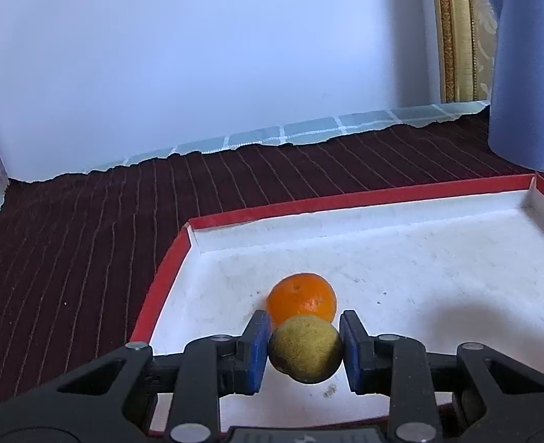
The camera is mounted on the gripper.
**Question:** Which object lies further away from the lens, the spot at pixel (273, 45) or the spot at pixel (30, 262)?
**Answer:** The spot at pixel (273, 45)

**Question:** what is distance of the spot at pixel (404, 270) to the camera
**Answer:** 26.8 cm

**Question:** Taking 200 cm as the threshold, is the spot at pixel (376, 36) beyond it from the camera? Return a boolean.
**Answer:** False

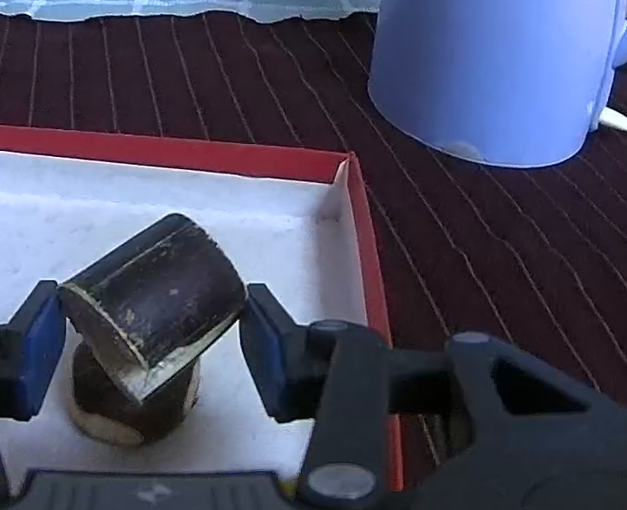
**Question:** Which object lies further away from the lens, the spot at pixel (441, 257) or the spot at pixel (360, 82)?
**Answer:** The spot at pixel (360, 82)

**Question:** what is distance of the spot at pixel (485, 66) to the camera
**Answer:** 32.9 cm

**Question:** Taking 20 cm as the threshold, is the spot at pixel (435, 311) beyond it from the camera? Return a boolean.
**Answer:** True

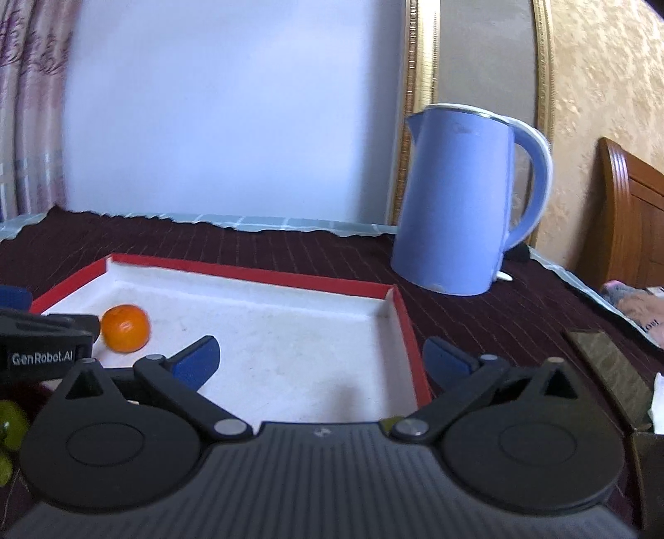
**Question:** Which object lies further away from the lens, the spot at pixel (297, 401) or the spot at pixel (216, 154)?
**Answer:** The spot at pixel (216, 154)

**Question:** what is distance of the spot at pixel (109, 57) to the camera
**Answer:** 69.8 cm

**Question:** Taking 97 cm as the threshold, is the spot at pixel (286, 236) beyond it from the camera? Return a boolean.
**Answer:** False

